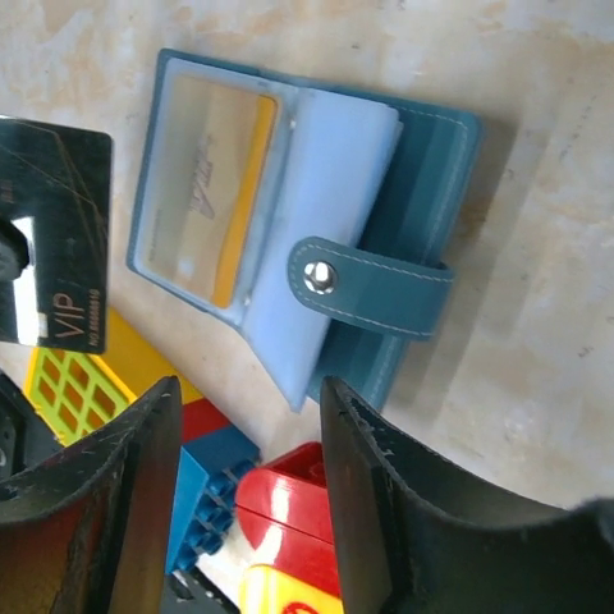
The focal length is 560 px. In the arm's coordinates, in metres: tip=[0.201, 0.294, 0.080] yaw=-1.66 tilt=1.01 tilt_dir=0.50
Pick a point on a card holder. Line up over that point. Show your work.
Card holder: at (343, 278)
Where the gripper would land: (331, 367)
Error right in the image: about 0.013 m
Error up in the image: about 0.029 m
Image right, in the arm's axes = (cos(yaw), sin(yaw)) = (cos(-1.66), sin(-1.66)) = (-0.089, -0.996)
Image up, in the arm's axes = (-sin(yaw), cos(yaw)) = (0.996, -0.089)
Move = error right * image right + error up * image up = 0.013 * (-0.089, -0.996) + 0.029 * (0.996, -0.089) = (0.028, -0.016) m
Goal = tip + move = (0.201, 0.294) + (0.028, -0.016) = (0.229, 0.278) m
Length of the move = sqrt(0.028^2 + (-0.016)^2) = 0.032 m
Lined up already (within 0.02 m)? 0.032 >= 0.02, so no
